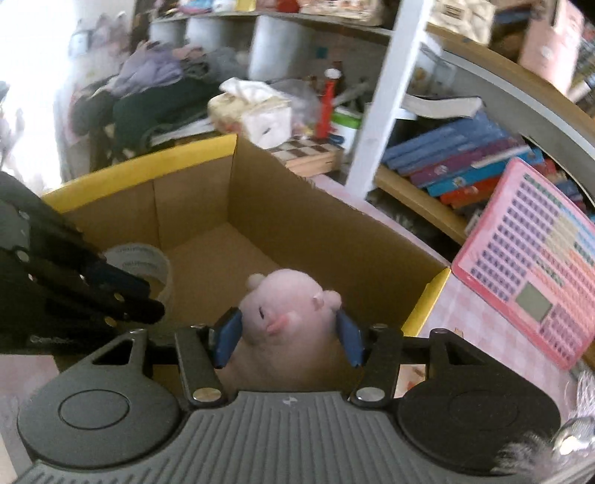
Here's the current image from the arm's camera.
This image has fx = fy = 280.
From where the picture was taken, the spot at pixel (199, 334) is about 0.10 m away.
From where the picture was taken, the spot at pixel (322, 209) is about 0.24 m away.
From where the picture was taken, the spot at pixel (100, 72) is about 1.56 m away.
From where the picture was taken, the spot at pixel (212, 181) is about 0.29 m away.
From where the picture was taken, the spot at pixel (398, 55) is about 0.33 m away.
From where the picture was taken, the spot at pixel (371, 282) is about 0.22 m away.
